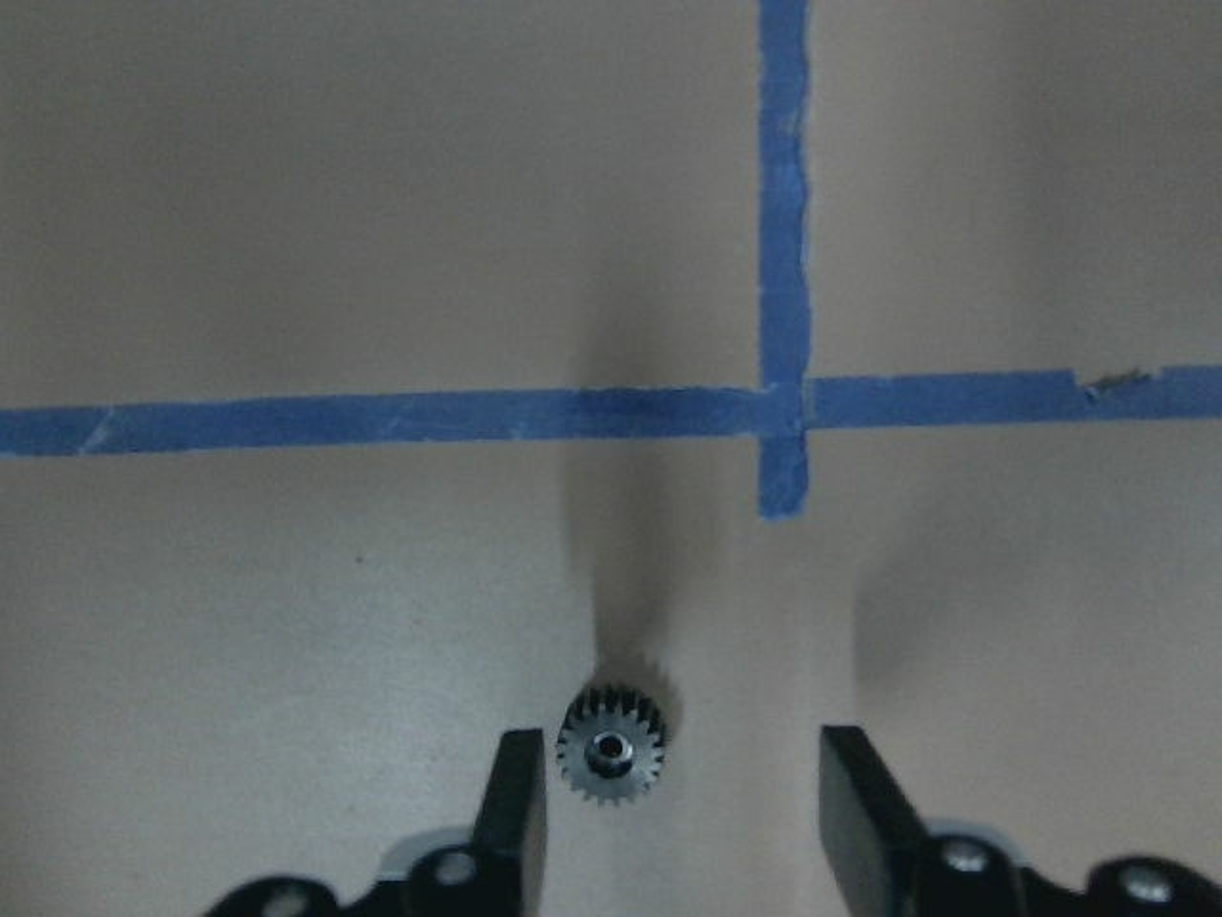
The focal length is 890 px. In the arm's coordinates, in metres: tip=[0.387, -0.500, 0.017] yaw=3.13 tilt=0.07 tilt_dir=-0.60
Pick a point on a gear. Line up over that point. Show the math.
Gear: at (613, 734)
Where the gripper would land: (679, 727)
Offset right in the picture ~ -0.013 m
Offset up in the picture ~ 0.001 m
Picture right, in the arm's axes = (cos(yaw), sin(yaw)) = (cos(3.13), sin(3.13)) = (-1.000, 0.012)
Picture up, in the arm's axes = (-sin(yaw), cos(yaw)) = (-0.012, -1.000)
Move = offset right * picture right + offset up * picture up = -0.013 * (-1.000, 0.012) + 0.001 * (-0.012, -1.000) = (0.013, -0.001) m
Goal = tip + move = (0.387, -0.500) + (0.013, -0.001) = (0.400, -0.501) m
Distance to move = sqrt(0.013**2 + (-0.001)**2) = 0.013 m
Lined up before moving (within 0.02 m)? 0.013 < 0.02, so yes
